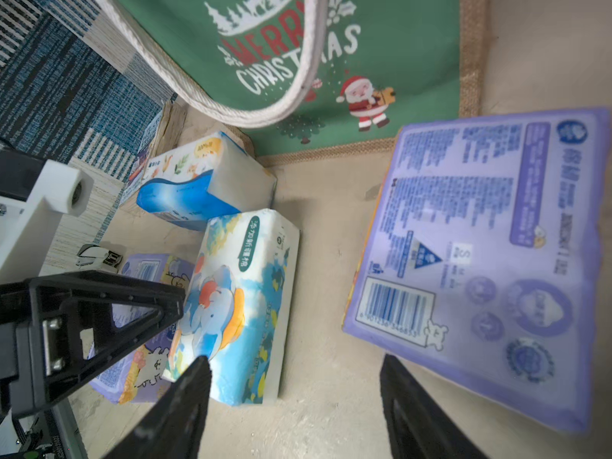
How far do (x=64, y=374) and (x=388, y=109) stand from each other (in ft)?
0.904

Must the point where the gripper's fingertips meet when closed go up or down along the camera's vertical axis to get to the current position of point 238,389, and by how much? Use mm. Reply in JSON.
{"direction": "down", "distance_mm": 53}

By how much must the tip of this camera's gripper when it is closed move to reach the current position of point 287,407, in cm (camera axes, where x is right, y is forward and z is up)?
(-1.2, 11.0, -8.2)

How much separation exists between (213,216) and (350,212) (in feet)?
0.448

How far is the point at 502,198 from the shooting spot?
0.129 meters

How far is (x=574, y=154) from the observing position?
4.87 inches

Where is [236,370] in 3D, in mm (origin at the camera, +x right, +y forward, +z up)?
(-49, 179, -91)

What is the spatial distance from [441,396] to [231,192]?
21.7 cm

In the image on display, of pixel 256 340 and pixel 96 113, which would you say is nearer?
pixel 256 340

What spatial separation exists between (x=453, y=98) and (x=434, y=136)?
0.053 meters

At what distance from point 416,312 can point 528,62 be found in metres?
0.216

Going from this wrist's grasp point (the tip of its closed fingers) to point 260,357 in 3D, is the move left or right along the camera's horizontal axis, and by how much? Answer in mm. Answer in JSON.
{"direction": "left", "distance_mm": 31}

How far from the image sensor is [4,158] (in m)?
0.162

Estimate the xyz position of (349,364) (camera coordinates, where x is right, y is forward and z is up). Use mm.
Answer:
(32, 195, -94)

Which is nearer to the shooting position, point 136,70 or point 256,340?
point 256,340

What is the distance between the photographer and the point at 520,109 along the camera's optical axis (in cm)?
20.0

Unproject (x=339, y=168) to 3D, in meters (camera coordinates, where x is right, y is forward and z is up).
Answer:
(0.034, 0.268, 0.058)

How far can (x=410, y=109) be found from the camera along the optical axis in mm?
209

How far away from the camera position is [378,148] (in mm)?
246

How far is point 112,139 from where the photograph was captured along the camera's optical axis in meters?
0.590

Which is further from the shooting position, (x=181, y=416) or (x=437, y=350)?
(x=437, y=350)

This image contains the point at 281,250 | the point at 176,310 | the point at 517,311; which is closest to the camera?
the point at 517,311

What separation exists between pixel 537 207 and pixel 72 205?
0.948 feet

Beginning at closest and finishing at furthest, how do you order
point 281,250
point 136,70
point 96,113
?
point 281,250
point 96,113
point 136,70

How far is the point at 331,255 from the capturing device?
9.38 inches

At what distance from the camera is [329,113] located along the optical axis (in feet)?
0.761

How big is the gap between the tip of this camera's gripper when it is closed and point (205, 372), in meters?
0.033
